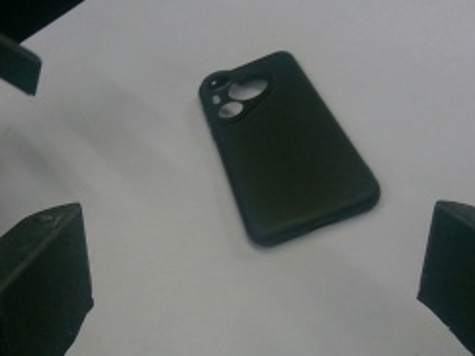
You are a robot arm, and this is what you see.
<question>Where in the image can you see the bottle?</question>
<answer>This image doesn't seem to have a bottle in it.</answer>
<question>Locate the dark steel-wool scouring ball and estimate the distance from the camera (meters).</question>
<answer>I can't spot any dark steel-wool scouring ball.</answer>
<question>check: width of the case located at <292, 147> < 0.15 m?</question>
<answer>yes</answer>
